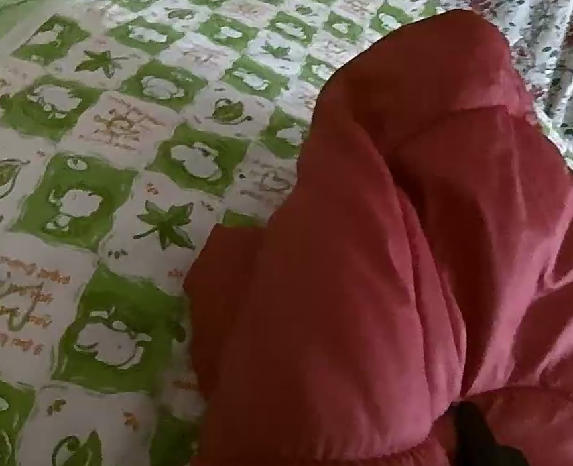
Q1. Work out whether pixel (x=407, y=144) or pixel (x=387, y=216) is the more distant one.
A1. pixel (x=407, y=144)

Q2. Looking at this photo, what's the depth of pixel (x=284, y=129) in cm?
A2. approximately 25 centimeters

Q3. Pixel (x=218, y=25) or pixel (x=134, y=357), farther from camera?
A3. pixel (x=218, y=25)

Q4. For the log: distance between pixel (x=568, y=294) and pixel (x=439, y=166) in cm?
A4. approximately 7 centimeters

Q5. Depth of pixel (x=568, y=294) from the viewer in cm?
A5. approximately 12 centimeters

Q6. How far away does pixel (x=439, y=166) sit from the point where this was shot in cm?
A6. approximately 11 centimeters

